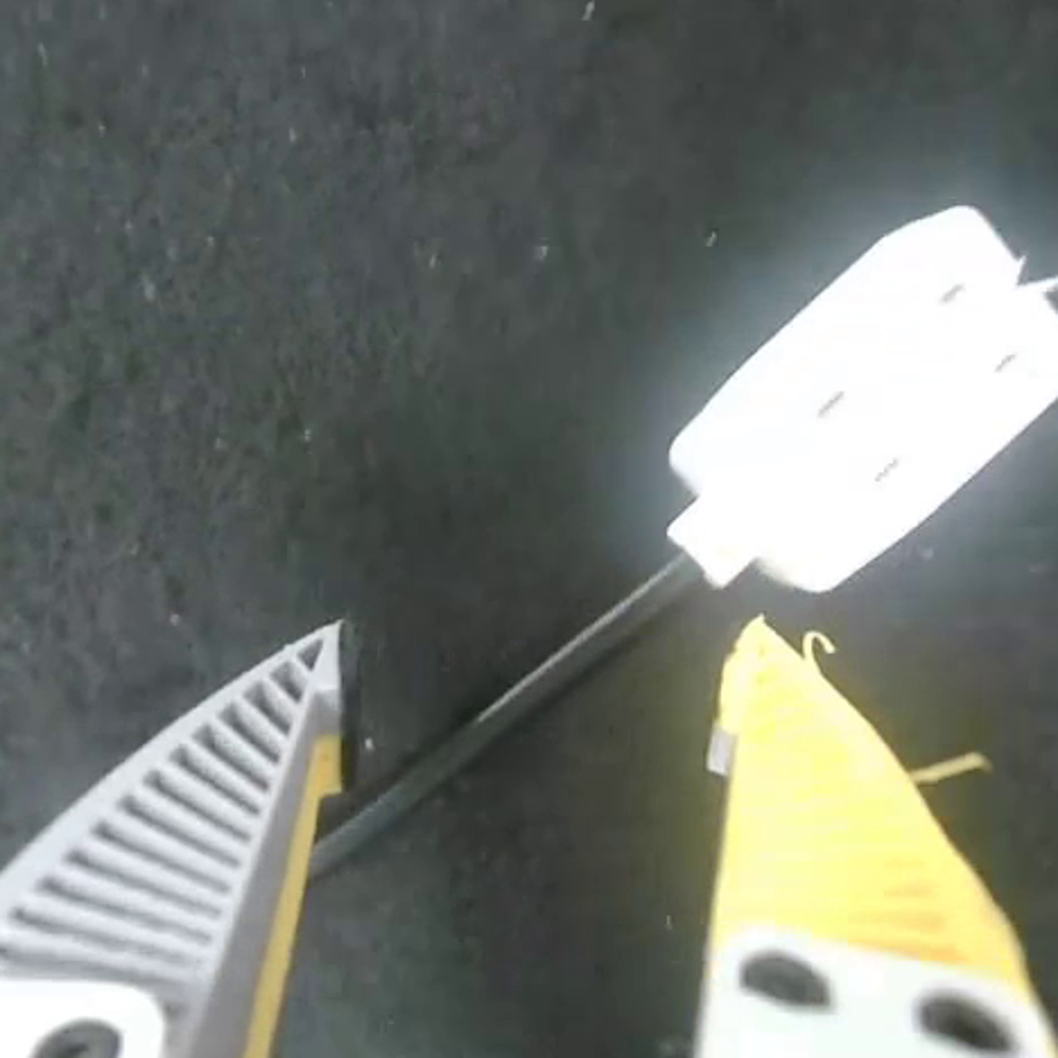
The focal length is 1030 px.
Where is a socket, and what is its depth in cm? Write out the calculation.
Location: (885, 403)
Opposite edges: (782, 327), (942, 503)
Span in pixels = sqrt((942 - 782)**2 + (503 - 327)**2) = 238 px
Actual span ~ 3.2 cm
Depth = focal length * actual span / span in pixels = 1030 * 3.2 / 238 = 13.8 cm
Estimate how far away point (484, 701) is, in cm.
14.9
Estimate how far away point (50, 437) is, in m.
0.142
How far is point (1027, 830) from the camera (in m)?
0.158
